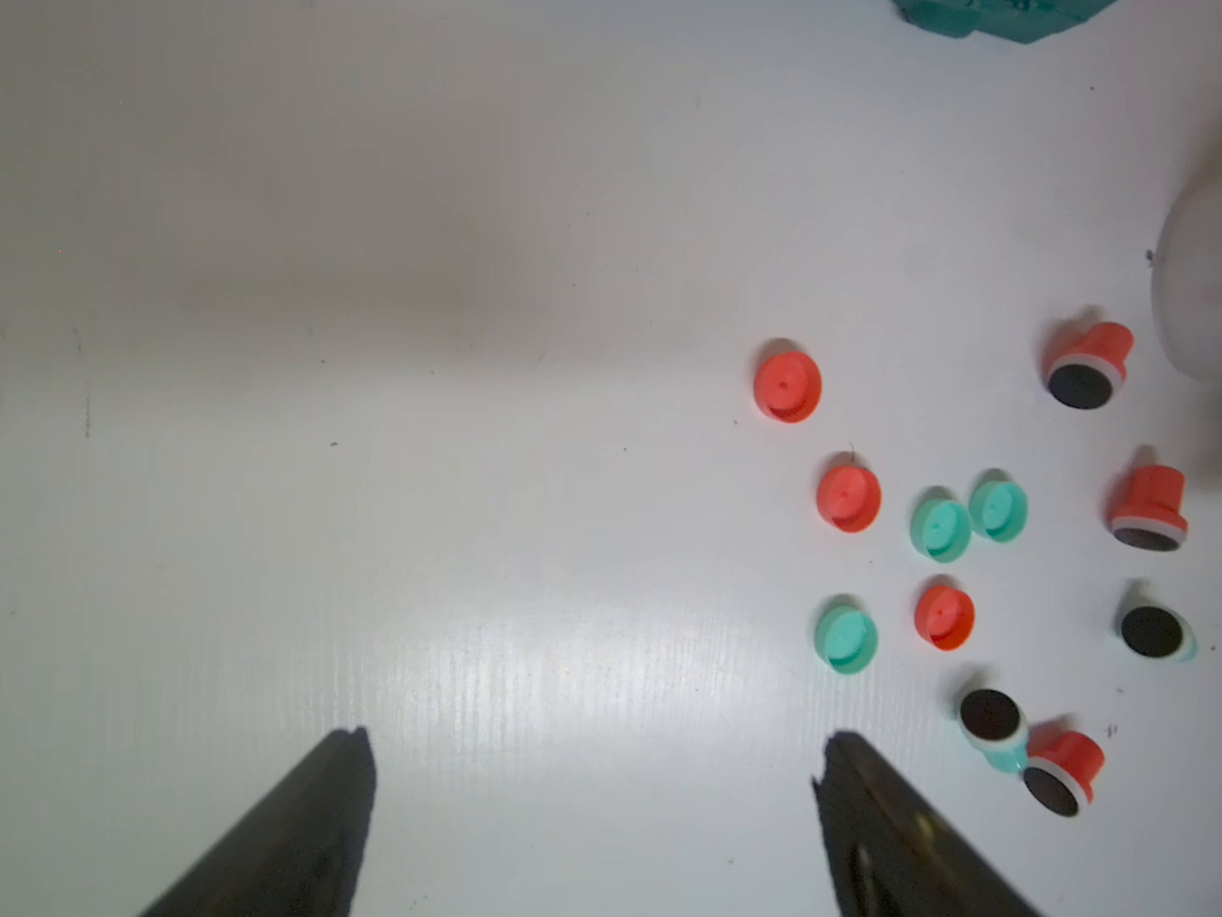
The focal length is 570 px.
<question>If a wiper moved rightward across the whole photo, which would it pass later, the red cap at (789, 377) or the green cap at (999, 508)?</question>
<answer>the green cap</answer>
<question>If this photo were printed on clear film and viewed from the front, would the green cap at (999, 508) be on the right or left of the red cap at (789, 377)?</question>
<answer>right</answer>
